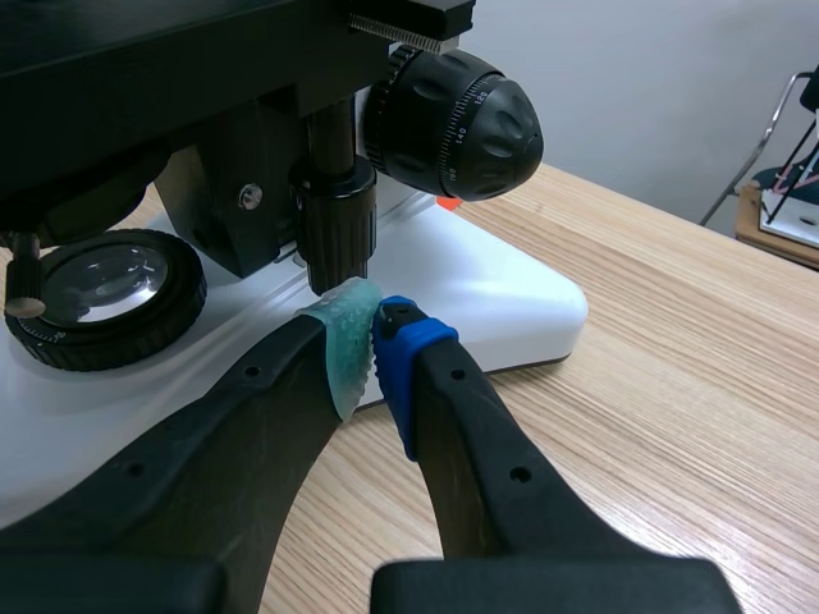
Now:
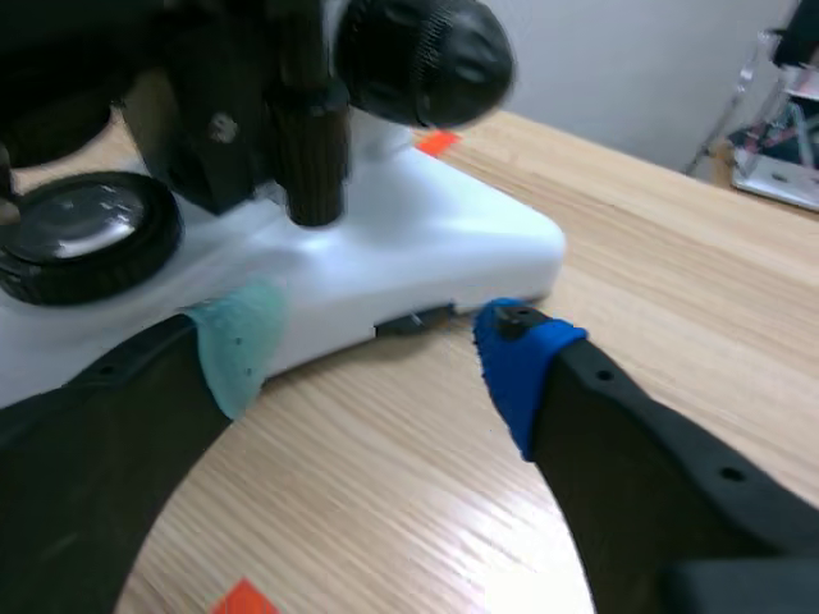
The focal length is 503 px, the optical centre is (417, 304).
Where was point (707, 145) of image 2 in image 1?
[733, 185]
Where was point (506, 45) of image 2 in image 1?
[534, 122]
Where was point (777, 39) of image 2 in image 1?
[804, 81]
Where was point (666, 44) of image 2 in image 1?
[692, 83]
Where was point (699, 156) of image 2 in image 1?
[724, 196]
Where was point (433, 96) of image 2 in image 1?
[459, 170]
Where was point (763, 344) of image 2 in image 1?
[791, 416]
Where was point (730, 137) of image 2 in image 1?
[757, 177]
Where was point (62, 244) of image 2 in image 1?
[88, 308]
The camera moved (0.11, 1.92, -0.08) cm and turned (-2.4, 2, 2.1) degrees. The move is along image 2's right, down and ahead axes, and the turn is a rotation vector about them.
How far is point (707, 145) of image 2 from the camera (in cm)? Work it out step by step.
Same point in image 1: (733, 185)
Lens distortion: small
With the camera's turn undone = (733, 185) rotated by (2.4, -2, -2.1) degrees = (708, 154)
Parallax in y = 154 - 145 = 9 px, too small to triangulate
Estimated depth ≈ 104.3 cm
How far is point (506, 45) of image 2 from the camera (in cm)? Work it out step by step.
Same point in image 1: (534, 122)
Lens distortion: small
With the camera's turn undone = (534, 122) rotated by (2.4, -2, -2.1) degrees = (510, 95)
Parallax in y = 95 - 45 = 50 px
Pixels from centre = 95 - 304 = -209 px
Depth = (focal length * move down - pixels from centre * move ahead) / parallax = (503 * 1.92 - (-209) * (-0.08)) / 50 = (965.76 - 16.72) / 50 = 949.04 / 50 = 19.0 cm
